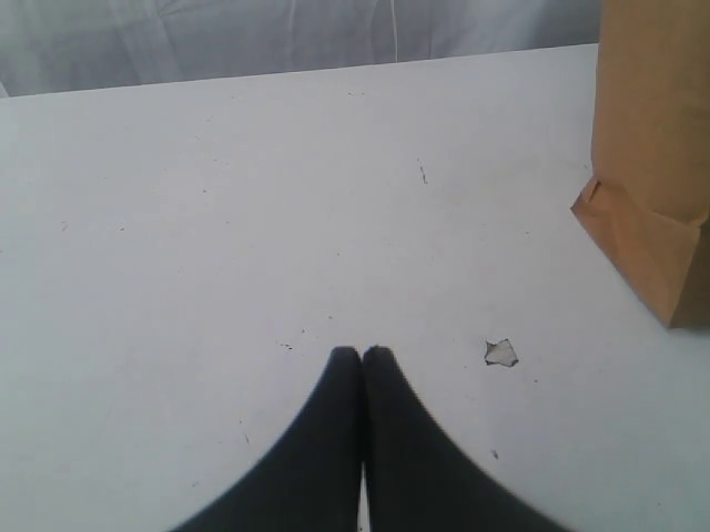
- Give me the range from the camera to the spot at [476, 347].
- 14.1 in
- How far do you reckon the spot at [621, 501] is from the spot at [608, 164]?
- 8.7 in
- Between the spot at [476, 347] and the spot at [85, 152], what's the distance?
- 18.4 in
